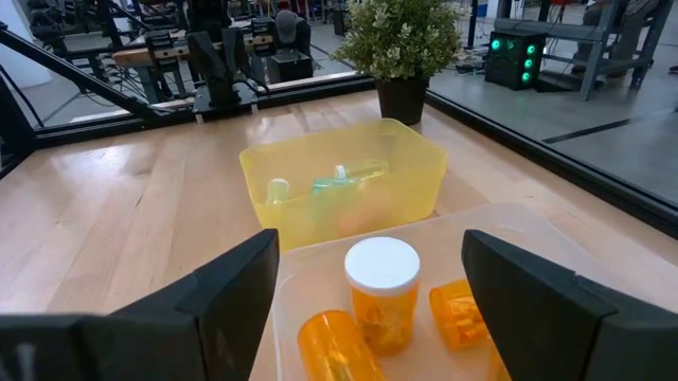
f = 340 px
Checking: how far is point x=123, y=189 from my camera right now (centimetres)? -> Its depth is about 45.5 cm.
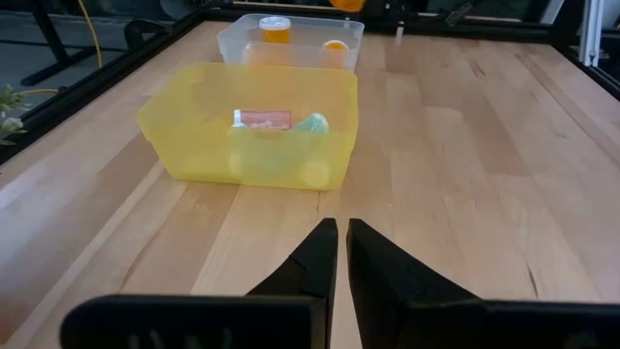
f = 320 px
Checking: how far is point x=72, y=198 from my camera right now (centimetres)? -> Its depth is about 29.0 cm.
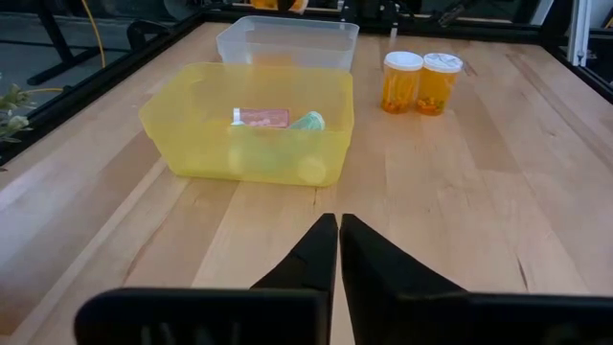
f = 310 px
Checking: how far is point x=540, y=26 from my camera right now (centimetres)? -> Its depth is about 65.1 cm.
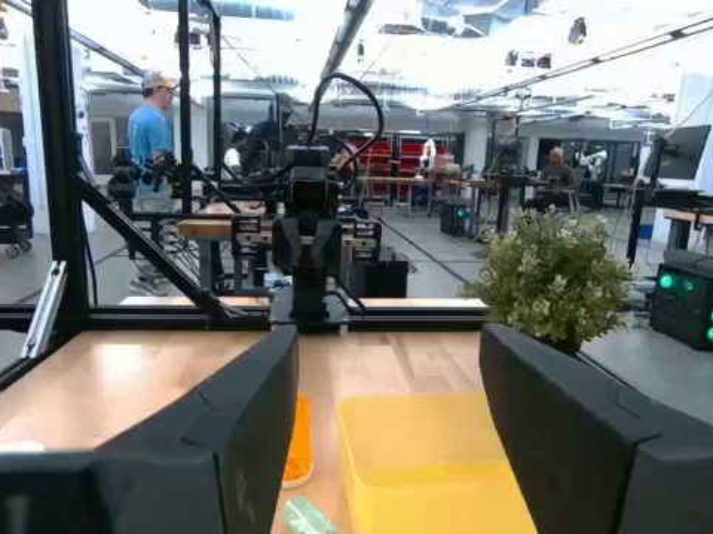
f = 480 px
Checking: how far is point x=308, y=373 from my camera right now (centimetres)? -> Its depth is about 62.9 cm.
